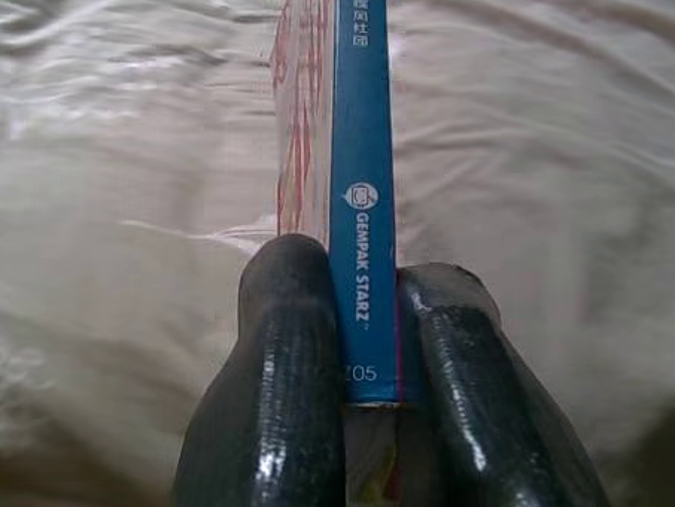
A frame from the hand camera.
1. depth from camera for the spot at 163,11
Use meters.
0.502
2. Which one's further back, the spot at 602,252 or the spot at 461,42?
spot at 461,42
3. Depth to the spot at 625,131, please. Use meters.
0.329
4. Straight-line distance, the spot at 648,30 to the spot at 461,42, in meters?
0.129
5. Can you estimate how far the spot at 625,131 is from the spot at 602,252, in meters?
0.098
6. How far does the camera sit from the spot at 648,30, in meters?
0.396
